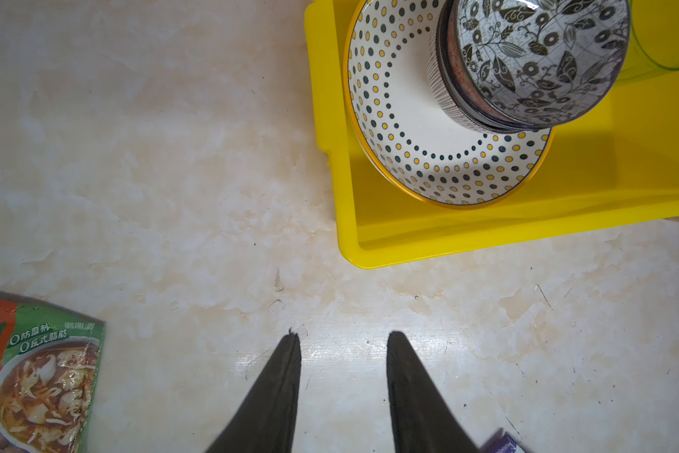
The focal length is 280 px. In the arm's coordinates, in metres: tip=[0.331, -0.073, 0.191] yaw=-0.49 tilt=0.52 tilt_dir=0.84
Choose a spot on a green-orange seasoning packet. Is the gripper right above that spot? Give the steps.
Green-orange seasoning packet: pixel (17, 373)
Spot straight below the gripper: (312, 257)
Offset right in the picture: about -0.238 m
Offset up in the picture: about -0.081 m
Picture right, in the arm's axes = (cos(yaw), sin(yaw)) = (cos(-0.49), sin(-0.49)) = (0.882, -0.471)
Picture up, in the arm's axes = (-sin(yaw), cos(yaw)) = (0.471, 0.882)
Move = offset right * picture right + offset up * picture up = -0.238 * (0.882, -0.471) + (-0.081) * (0.471, 0.882) = (-0.248, 0.041) m
Goal = tip + move = (0.331, -0.073) + (-0.248, 0.041) = (0.083, -0.032) m
Distance to move = sqrt((-0.248)^2 + 0.041^2) = 0.251 m
Lined up (within 0.02 m)? 0.251 >= 0.02, so no
